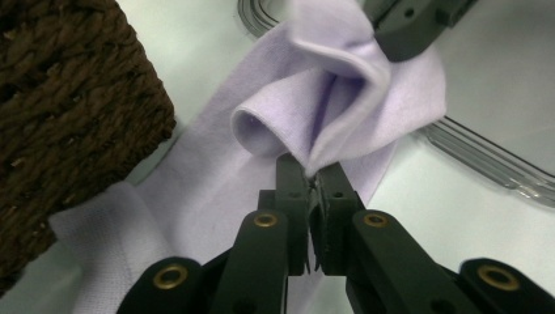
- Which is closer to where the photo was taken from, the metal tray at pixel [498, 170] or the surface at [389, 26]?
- The surface at [389, 26]
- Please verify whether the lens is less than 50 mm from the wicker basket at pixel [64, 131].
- No
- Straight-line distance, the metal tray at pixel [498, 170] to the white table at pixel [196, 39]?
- Approx. 158 mm
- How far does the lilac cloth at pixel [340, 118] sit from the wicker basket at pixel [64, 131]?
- Approx. 82 mm
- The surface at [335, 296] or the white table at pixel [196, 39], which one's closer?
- The surface at [335, 296]
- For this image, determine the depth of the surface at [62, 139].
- Approx. 83 mm
